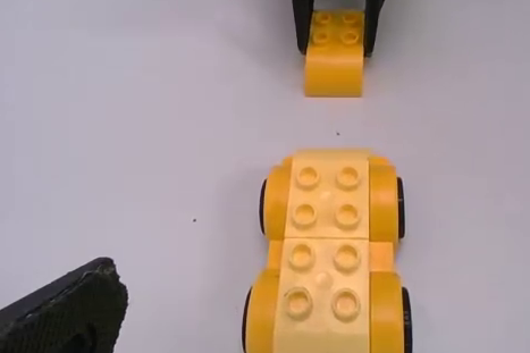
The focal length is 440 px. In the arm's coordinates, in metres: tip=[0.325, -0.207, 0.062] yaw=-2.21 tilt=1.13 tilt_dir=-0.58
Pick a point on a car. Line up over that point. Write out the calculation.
Car: at (326, 269)
Where the gripper would land: (360, 346)
Gap right in the image ≈ -0.011 m
Gap up in the image ≈ 0.024 m
Image right, in the arm's axes = (cos(yaw), sin(yaw)) = (cos(-2.21), sin(-2.21)) = (-0.597, -0.803)
Image up, in the arm's axes = (-sin(yaw), cos(yaw)) = (0.803, -0.597)
Move = gap right * image right + gap up * image up = -0.011 * (-0.597, -0.803) + 0.024 * (0.803, -0.597) = (0.026, -0.005) m
Target = tip + move = (0.325, -0.207) + (0.026, -0.005) = (0.351, -0.212) m
Length of the move = sqrt(0.026^2 + (-0.005)^2) = 0.026 m
Lined up to begin with (within 0.02 m)? 0.026 >= 0.02, so no
